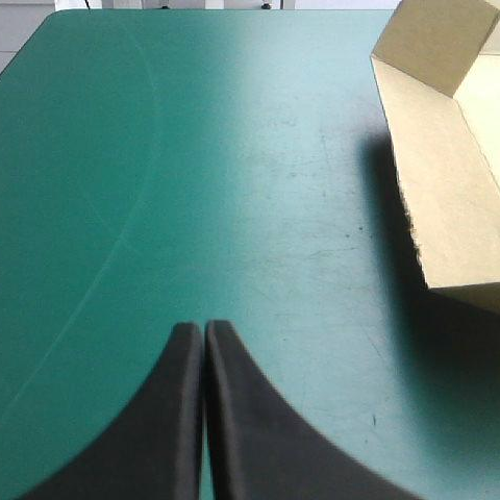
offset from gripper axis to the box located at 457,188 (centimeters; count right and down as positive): 18, 3
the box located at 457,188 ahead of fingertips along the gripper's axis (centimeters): 25
